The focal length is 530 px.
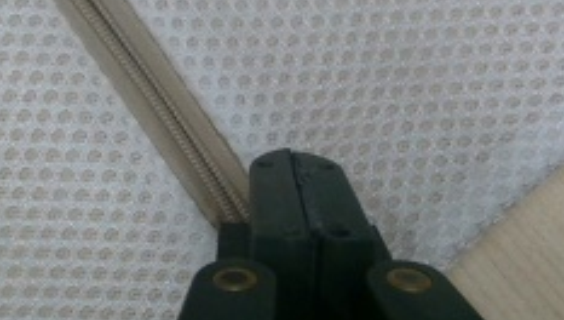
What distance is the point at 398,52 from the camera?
120mm

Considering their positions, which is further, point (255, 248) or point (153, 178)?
point (153, 178)

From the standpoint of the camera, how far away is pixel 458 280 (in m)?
0.115

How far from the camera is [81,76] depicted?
0.382ft

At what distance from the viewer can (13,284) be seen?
11.0 cm

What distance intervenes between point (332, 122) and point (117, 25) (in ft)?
0.175

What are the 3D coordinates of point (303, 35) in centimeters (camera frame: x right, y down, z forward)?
(0.5, -2.8, 12.0)

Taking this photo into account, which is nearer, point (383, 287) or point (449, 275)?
point (383, 287)

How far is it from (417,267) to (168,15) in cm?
8.0

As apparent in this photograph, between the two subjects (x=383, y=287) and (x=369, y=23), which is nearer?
(x=383, y=287)

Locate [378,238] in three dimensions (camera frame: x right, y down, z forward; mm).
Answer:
(15, 12, 81)

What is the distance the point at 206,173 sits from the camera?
10.3 centimetres

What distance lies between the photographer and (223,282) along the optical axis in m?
0.068

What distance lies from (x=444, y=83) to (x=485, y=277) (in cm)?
4.3

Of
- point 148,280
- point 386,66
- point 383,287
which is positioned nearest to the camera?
point 383,287

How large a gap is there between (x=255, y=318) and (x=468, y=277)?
0.069 meters

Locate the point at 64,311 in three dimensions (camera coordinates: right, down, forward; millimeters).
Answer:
(-45, 31, 105)

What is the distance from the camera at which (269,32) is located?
120mm

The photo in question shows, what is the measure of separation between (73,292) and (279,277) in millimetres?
55

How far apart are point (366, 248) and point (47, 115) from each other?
7.9cm

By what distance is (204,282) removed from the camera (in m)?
0.068

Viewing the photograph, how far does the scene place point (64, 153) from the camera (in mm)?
114

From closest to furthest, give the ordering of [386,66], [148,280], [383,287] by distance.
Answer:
[383,287]
[148,280]
[386,66]
